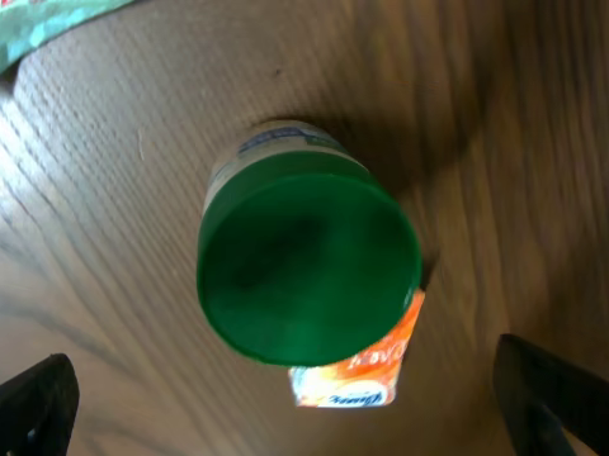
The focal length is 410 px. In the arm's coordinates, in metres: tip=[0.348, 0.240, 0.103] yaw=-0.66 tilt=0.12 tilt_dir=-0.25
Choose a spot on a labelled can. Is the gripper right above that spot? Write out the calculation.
Labelled can: at (311, 264)
Where the gripper would land: (261, 307)
Error right in the image ≈ 0.014 m
Error up in the image ≈ 0.013 m
Image right, in the arm's axes = (cos(yaw), sin(yaw)) = (cos(-0.66), sin(-0.66)) = (0.790, -0.613)
Image up, in the arm's axes = (-sin(yaw), cos(yaw)) = (0.613, 0.790)
Move = error right × image right + error up × image up = 0.014 × (0.790, -0.613) + 0.013 × (0.613, 0.790) = (0.019, 0.002) m
Goal = tip + move = (0.348, 0.240) + (0.019, 0.002) = (0.367, 0.242) m
Length of the move = √(0.019² + 0.002²) = 0.019 m
Lined up (within 0.02 m)? 0.019 < 0.02, so yes
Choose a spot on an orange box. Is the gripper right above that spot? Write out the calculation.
Orange box: at (348, 384)
Where the gripper would land: (261, 307)
Error right in the image ≈ 0.047 m
Error up in the image ≈ -0.082 m
Image right, in the arm's axes = (cos(yaw), sin(yaw)) = (cos(-0.66), sin(-0.66)) = (0.790, -0.613)
Image up, in the arm's axes = (-sin(yaw), cos(yaw)) = (0.613, 0.790)
Move = error right × image right + error up × image up = 0.047 × (0.790, -0.613) + (-0.082) × (0.613, 0.790) = (-0.013, -0.094) m
Goal = tip + move = (0.348, 0.240) + (-0.013, -0.094) = (0.335, 0.146) m
Length of the move = √((-0.013)² + (-0.094)²) = 0.095 m
Lined up (within 0.02 m)? 0.095 ≥ 0.02, so no
